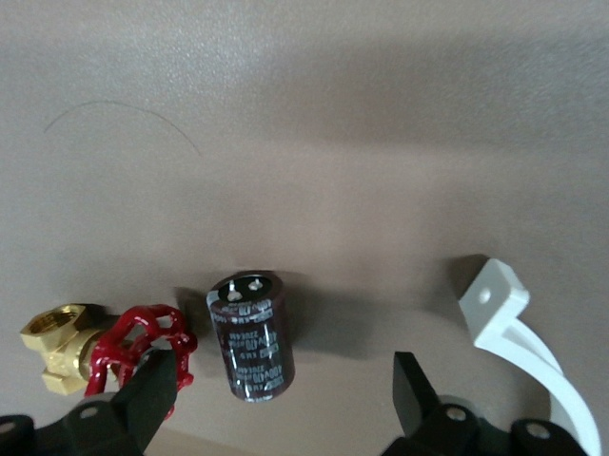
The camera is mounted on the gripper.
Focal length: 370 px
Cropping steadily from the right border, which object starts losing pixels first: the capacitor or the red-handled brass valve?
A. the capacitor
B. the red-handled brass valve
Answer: A. the capacitor
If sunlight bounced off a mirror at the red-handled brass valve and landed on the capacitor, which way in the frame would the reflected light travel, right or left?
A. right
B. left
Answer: A. right
